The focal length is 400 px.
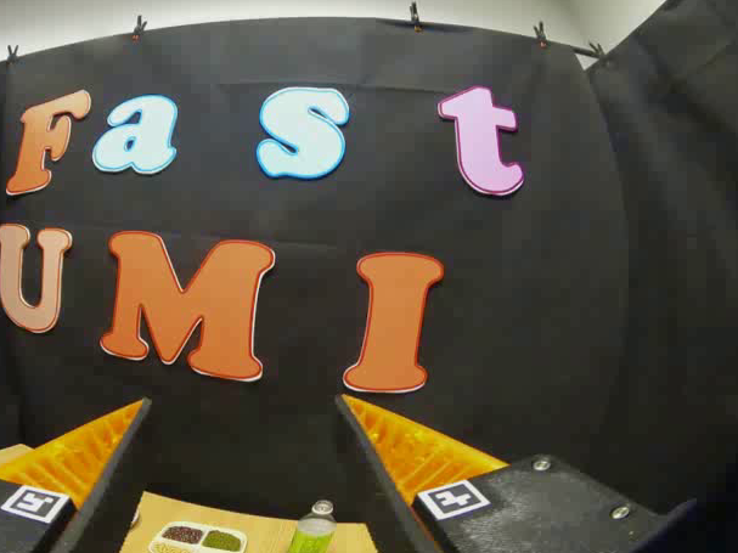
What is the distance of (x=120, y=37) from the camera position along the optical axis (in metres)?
0.684

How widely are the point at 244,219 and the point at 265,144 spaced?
17.9 cm

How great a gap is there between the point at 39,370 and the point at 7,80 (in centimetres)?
96.8

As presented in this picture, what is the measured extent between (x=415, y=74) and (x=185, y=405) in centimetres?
92.2

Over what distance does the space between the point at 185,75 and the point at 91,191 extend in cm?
37.7

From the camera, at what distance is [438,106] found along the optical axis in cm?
74.8

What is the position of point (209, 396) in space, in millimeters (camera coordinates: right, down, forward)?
(-288, 275, 683)

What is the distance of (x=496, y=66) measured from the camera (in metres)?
0.777

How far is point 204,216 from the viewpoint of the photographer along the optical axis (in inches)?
27.21

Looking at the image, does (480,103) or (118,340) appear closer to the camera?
(118,340)

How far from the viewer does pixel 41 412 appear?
0.641m

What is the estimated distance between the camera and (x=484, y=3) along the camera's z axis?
1147 millimetres

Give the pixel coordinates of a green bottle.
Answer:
(309, 539)

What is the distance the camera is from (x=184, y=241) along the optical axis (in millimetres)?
684

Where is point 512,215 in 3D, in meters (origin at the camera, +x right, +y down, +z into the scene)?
(0.296, -0.123, 0.742)

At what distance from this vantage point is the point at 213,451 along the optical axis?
0.679 meters
